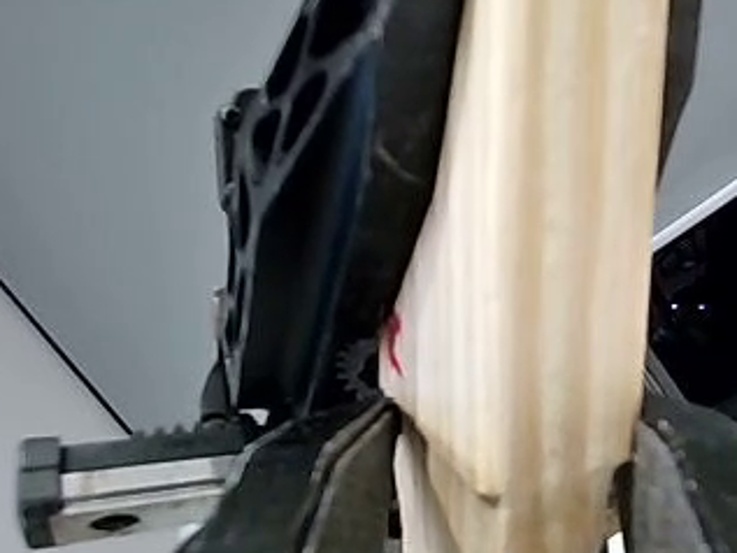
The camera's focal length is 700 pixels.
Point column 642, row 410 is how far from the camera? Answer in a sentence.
The camera is separated from point column 642, row 410 by 7.3 cm.
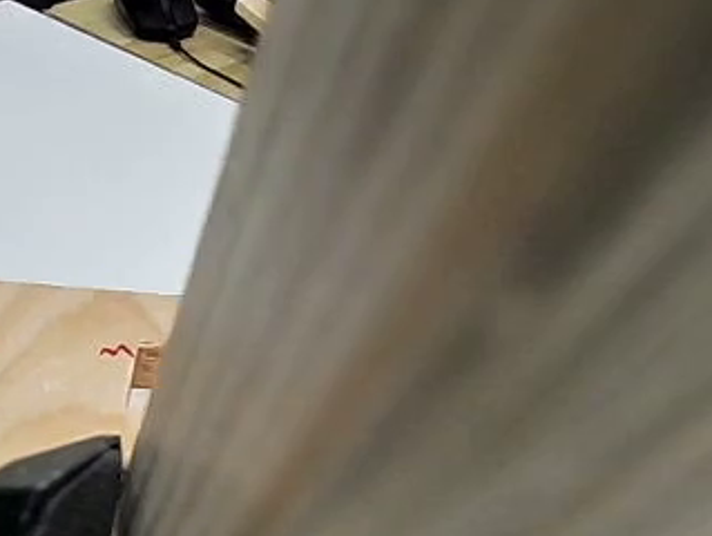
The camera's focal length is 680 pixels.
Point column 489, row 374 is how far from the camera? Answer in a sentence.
The camera is separated from point column 489, row 374 by 4.6 cm.
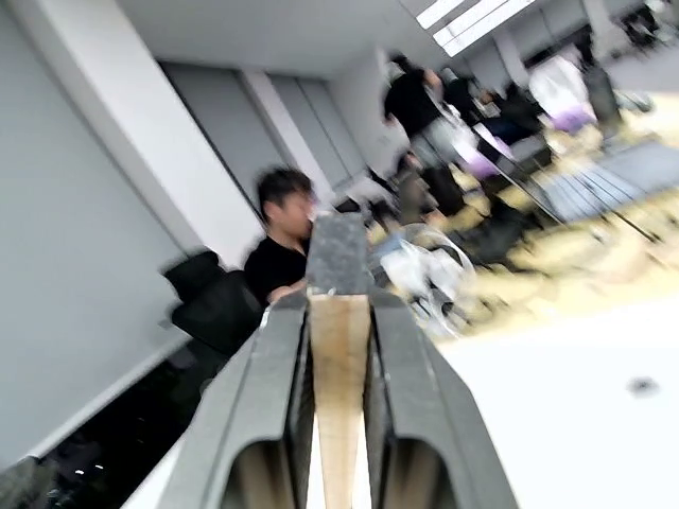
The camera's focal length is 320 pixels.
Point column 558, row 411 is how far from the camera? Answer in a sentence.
The camera is separated from point column 558, row 411 by 30.3 cm.
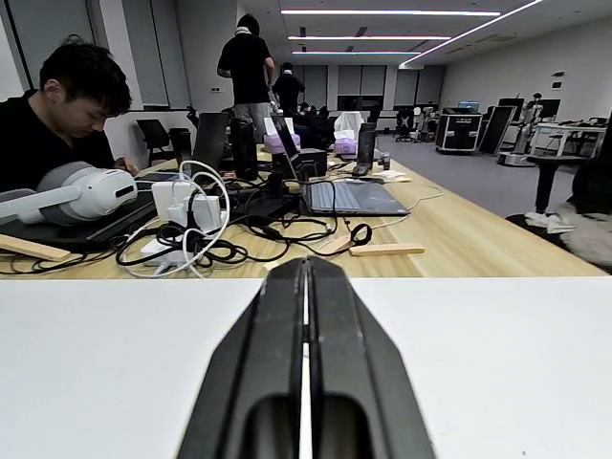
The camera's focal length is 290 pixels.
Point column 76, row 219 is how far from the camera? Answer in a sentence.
The camera is separated from point column 76, row 219 by 55.7 cm.
